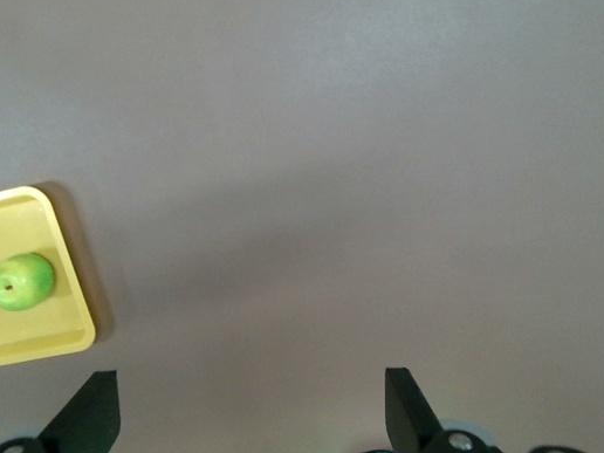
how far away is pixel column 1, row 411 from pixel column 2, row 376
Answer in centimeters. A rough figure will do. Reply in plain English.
The distance is about 7 cm.
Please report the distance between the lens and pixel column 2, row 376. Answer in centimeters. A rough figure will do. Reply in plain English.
I'd estimate 74 cm.
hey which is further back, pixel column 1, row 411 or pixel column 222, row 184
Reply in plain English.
Pixel column 1, row 411 is the more distant one.
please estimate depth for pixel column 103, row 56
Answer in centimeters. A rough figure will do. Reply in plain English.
Somewhere near 60 cm.
